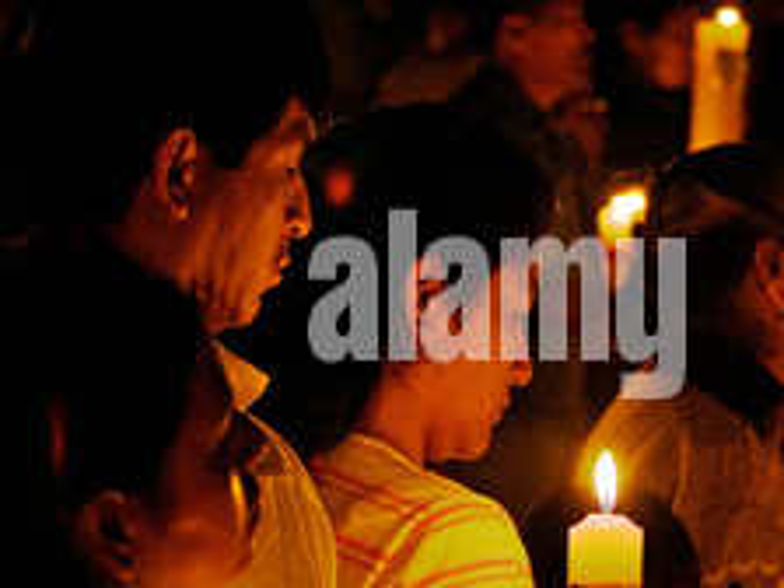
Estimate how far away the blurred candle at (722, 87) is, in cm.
444.9
